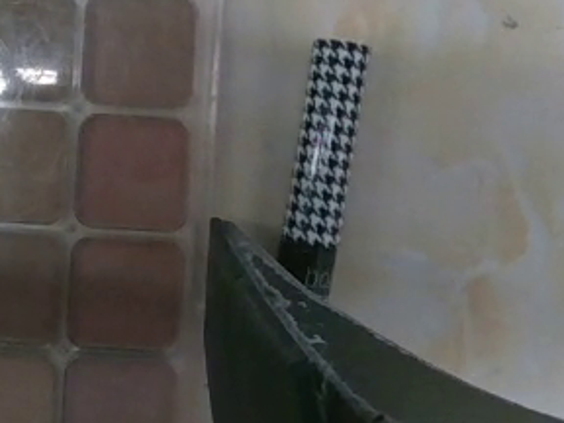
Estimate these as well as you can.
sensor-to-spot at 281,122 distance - 15.4 cm
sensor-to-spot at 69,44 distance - 13.9 cm
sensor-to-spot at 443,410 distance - 8.2 cm
